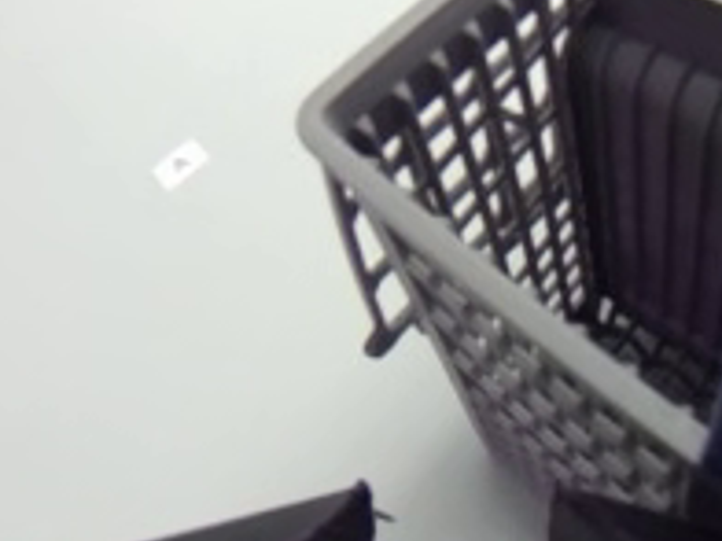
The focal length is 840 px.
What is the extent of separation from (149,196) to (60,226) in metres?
0.038

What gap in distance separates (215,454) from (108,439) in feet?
0.123

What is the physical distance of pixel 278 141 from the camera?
0.281 meters

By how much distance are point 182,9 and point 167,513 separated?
8.72 inches

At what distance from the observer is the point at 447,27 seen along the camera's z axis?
0.409 ft

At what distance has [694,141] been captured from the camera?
0.443 ft

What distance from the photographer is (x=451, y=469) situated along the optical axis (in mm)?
201

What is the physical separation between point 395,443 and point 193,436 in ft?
0.195

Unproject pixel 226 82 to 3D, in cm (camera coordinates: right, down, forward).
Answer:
(-5.1, -7.0, 30.7)

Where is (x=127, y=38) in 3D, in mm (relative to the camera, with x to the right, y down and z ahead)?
(-104, -101, 347)

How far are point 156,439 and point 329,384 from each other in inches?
2.11

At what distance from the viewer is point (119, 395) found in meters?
0.243

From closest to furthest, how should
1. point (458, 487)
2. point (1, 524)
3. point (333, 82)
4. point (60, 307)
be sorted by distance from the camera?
1. point (333, 82)
2. point (458, 487)
3. point (1, 524)
4. point (60, 307)

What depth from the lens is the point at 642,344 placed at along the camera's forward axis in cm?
18.5

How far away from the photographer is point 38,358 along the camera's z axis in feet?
0.859

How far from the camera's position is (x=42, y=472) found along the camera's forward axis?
237 millimetres

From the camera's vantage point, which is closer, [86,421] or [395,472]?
[395,472]

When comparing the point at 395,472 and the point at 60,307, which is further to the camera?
the point at 60,307

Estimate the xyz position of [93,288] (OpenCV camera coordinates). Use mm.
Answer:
(-90, 6, 270)

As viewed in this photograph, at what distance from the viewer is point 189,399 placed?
0.235 meters

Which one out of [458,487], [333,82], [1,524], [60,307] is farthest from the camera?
[60,307]

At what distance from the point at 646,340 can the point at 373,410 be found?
0.239ft

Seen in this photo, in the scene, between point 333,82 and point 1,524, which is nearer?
point 333,82
